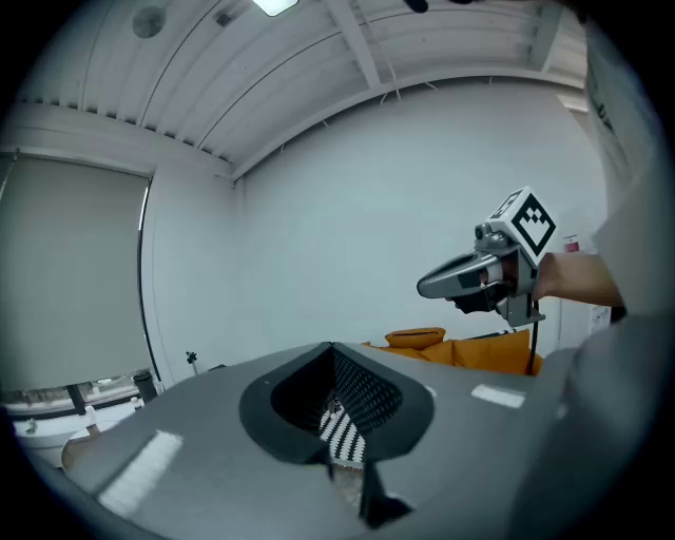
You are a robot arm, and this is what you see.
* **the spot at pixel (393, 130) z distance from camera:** 1.14 m
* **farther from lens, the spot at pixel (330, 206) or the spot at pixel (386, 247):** the spot at pixel (330, 206)
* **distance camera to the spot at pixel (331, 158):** 1.38 m
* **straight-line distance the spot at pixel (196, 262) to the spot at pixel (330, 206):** 1.48 m
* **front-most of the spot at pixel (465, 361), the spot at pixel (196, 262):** the spot at pixel (465, 361)
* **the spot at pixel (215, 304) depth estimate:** 1.45 m
